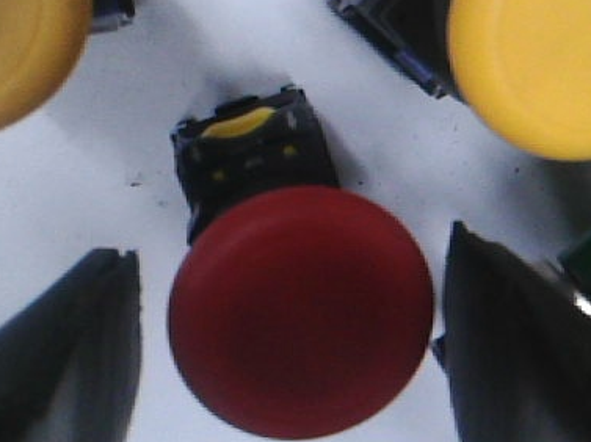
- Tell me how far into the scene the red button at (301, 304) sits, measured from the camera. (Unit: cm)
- 10.7 cm
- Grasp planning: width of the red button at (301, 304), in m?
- 0.037 m
